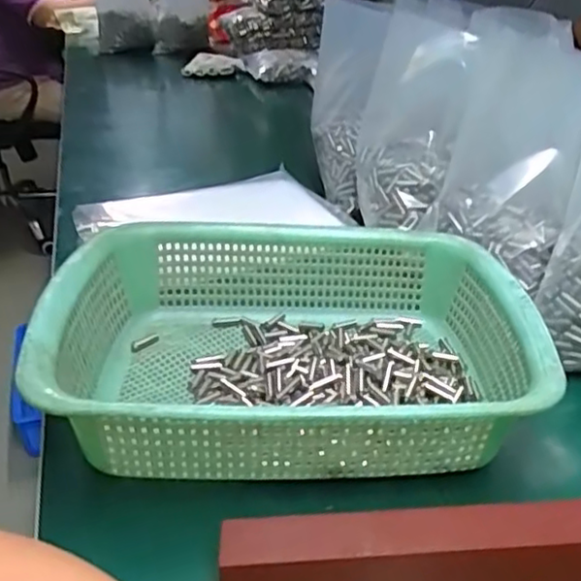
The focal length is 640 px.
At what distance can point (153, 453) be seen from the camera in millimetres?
344

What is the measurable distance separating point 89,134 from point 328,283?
25.74 inches

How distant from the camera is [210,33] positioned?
158.0 cm

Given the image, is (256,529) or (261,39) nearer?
(256,529)

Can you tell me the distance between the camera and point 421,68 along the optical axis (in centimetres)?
63.4

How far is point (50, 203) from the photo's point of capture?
240.1 centimetres

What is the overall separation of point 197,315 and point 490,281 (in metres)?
0.23

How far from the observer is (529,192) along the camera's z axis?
550 mm

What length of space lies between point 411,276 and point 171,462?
0.25 metres

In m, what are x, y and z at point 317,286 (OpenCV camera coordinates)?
(0.023, -0.003, 0.516)

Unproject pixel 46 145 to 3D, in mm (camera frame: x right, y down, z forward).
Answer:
(-786, -469, 2197)

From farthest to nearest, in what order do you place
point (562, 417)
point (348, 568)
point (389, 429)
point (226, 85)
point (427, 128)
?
point (226, 85), point (427, 128), point (562, 417), point (389, 429), point (348, 568)

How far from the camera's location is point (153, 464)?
0.35 m

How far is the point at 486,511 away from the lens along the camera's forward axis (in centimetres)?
30.6

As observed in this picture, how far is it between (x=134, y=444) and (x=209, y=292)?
0.19 metres

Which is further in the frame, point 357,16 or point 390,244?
point 357,16

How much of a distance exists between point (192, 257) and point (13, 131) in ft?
6.10

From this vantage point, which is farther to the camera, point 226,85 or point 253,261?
point 226,85

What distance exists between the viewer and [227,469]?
35.4 cm

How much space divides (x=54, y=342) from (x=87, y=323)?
0.06m

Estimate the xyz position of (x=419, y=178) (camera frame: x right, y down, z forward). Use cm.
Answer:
(12.7, -10.9, 62.0)

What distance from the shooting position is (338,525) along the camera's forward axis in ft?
0.98

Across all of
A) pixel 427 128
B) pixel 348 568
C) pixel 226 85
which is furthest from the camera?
pixel 226 85
